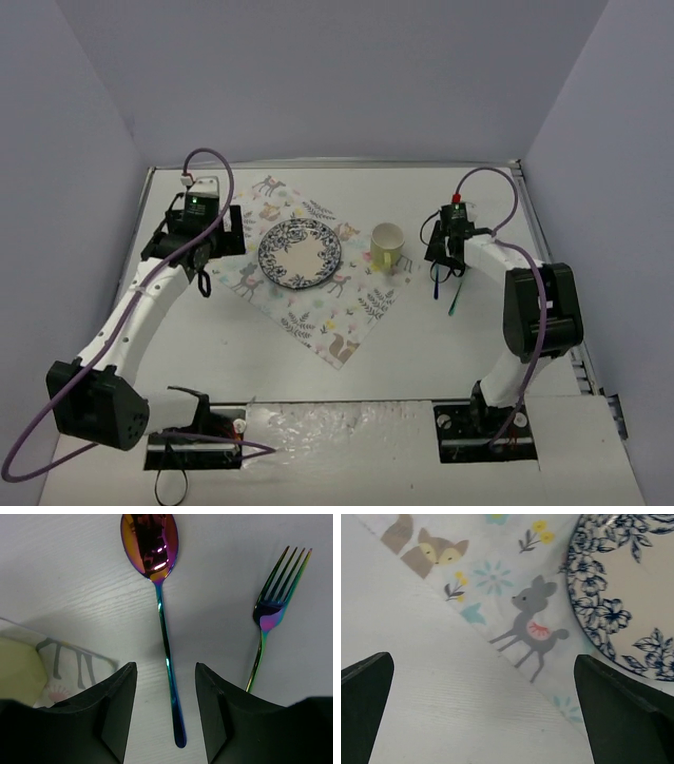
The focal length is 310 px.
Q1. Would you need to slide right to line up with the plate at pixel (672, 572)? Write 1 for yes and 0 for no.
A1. 1

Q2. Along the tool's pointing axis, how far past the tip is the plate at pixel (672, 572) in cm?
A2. 15.6 cm.

